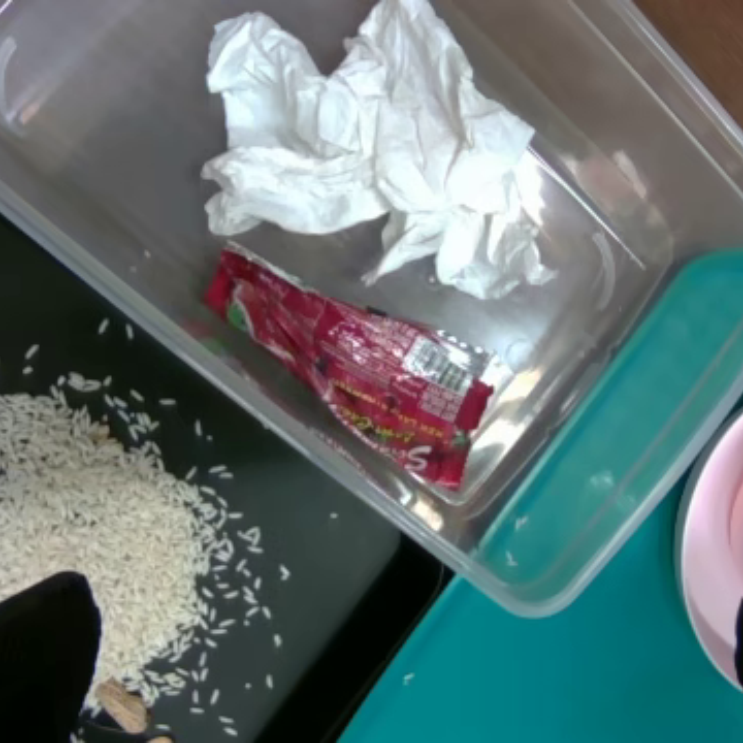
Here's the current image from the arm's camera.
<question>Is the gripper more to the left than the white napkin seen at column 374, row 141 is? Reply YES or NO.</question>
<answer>NO</answer>
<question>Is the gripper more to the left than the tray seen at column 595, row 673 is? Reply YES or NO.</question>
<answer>YES</answer>
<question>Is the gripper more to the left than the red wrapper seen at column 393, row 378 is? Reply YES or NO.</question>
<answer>NO</answer>
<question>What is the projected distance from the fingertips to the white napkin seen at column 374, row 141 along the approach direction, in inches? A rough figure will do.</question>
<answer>8 in</answer>
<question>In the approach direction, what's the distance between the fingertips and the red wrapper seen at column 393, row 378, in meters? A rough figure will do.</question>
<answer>0.20 m</answer>
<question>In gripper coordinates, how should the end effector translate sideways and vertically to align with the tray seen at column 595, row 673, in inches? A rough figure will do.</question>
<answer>4 in right; 9 in down</answer>
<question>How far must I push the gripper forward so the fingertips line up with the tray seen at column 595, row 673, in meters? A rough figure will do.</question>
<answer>0.18 m</answer>
